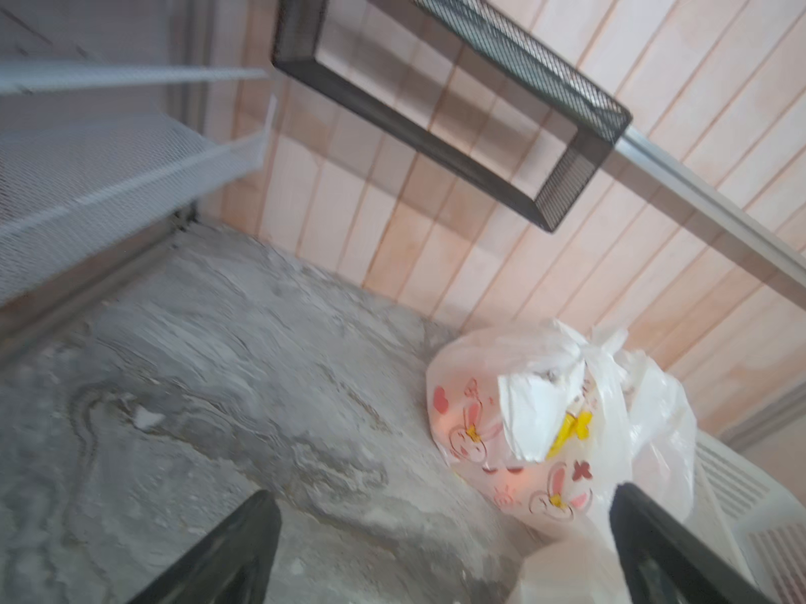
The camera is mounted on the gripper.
> Tell me the sideways distance I'd have to cover to line up with the bag located at (x=538, y=435).
Roughly 7.5 cm to the right for the bag located at (x=538, y=435).
> If we only count the gripper's forward direction, how far is the bag located at (x=538, y=435) from the fingertips?
Approx. 14.3 cm.
